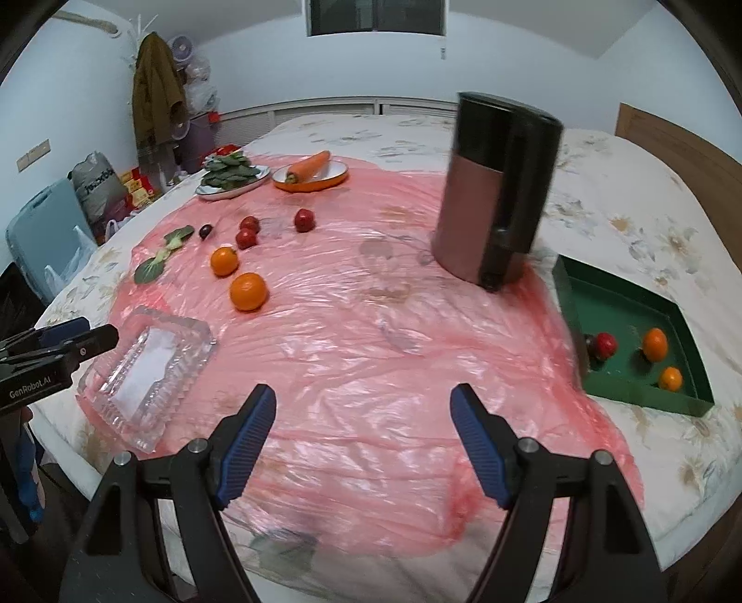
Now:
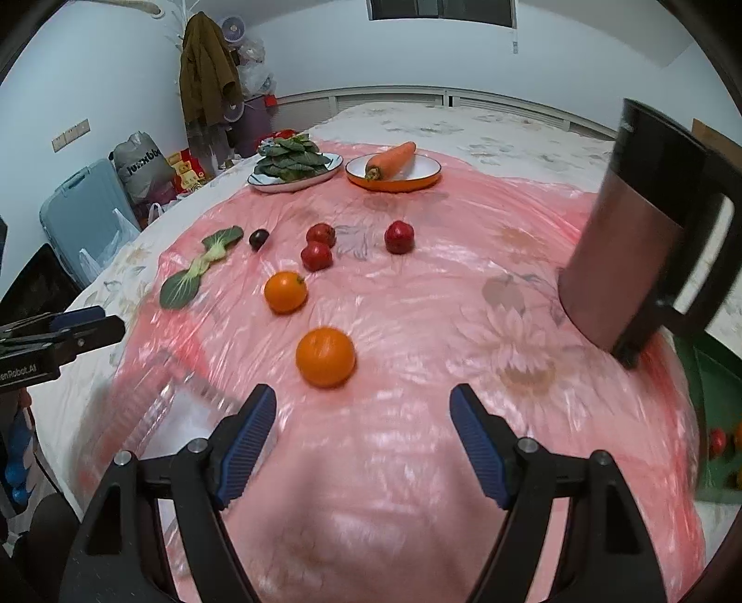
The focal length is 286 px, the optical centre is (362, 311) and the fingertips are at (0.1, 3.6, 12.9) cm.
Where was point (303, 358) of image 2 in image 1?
[233, 291]
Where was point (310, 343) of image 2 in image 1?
[237, 282]
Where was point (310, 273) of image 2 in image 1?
[241, 250]
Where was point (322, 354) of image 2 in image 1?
[244, 287]
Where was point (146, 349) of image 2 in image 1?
[126, 311]
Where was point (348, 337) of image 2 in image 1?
[263, 280]
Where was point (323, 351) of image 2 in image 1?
[245, 285]
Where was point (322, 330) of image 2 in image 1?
[245, 274]
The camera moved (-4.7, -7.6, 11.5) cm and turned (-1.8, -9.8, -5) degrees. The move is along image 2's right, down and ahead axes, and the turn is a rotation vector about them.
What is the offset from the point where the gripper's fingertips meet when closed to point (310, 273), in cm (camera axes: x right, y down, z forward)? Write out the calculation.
Same point in image 1: (241, 250)
Lens distortion: too large to triangulate
Depth by eye ≈ 30.5 cm
Right of the camera ≈ -5.7 cm
Down from the camera ≈ -4.1 cm
Offset = (right, down, depth) - fingertips = (-5.7, -4.1, 30.5) - (0.1, 3.6, 12.9) = (-5.8, -7.7, 17.6) cm
Between the fingers? no
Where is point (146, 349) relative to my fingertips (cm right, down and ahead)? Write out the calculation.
Same point in image 1: (126, 311)
Lens distortion: too large to triangulate
Depth by eye ≈ 23.7 cm
Right of the camera ≈ -23.0 cm
Down from the camera ≈ 4.1 cm
Offset = (right, down, depth) - fingertips = (-23.0, 4.1, 23.7) - (0.1, 3.6, 12.9) = (-23.1, 0.5, 10.8) cm
Between the fingers? no
